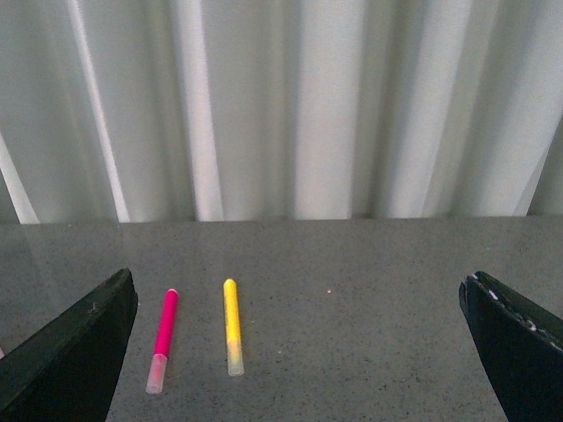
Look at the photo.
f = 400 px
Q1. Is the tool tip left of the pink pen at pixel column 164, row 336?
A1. No

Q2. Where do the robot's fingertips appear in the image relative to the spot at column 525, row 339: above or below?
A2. Above

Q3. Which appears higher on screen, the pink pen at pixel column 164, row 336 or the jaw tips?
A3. The jaw tips

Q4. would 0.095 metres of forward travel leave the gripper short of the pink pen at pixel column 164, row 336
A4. Yes

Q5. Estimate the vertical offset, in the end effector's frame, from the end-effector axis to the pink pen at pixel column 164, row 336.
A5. Down: 0.282 metres

